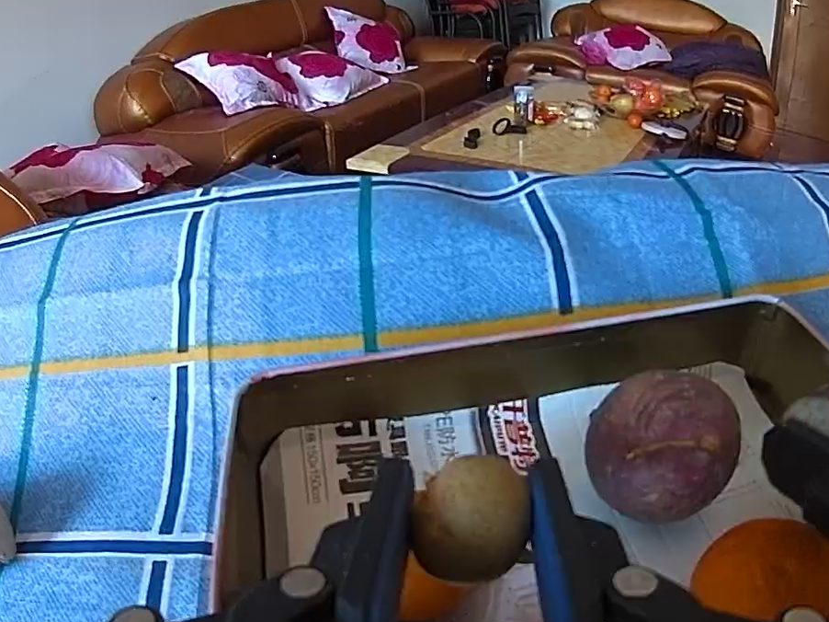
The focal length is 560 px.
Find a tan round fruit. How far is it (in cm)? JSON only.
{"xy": [471, 516], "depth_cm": 10.4}
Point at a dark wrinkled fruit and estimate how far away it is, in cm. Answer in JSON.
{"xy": [665, 433], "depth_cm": 14.8}
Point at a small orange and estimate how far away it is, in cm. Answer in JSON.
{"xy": [767, 566], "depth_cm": 12.0}
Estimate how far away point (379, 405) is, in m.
0.191
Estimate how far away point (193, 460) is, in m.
0.194
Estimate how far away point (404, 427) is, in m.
0.198
